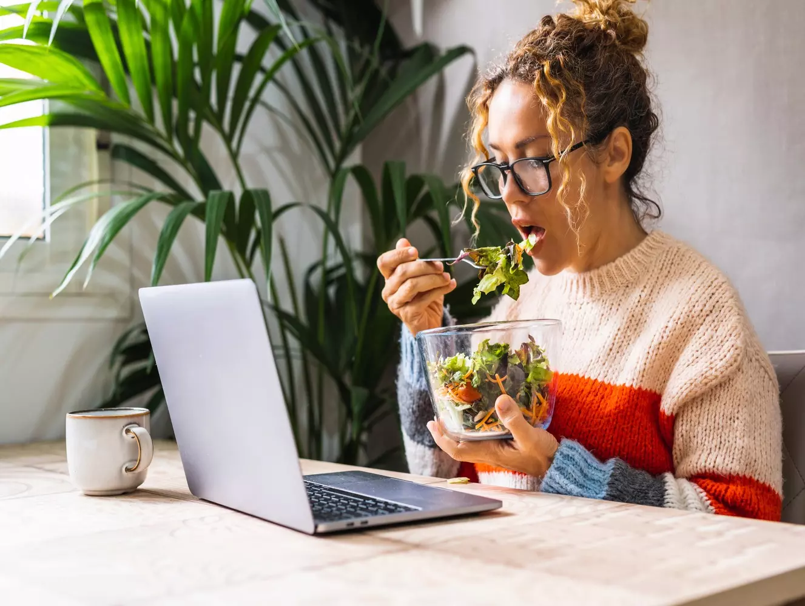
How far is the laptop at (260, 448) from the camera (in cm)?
78.6
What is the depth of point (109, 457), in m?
0.94
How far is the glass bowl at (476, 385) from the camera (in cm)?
91.9
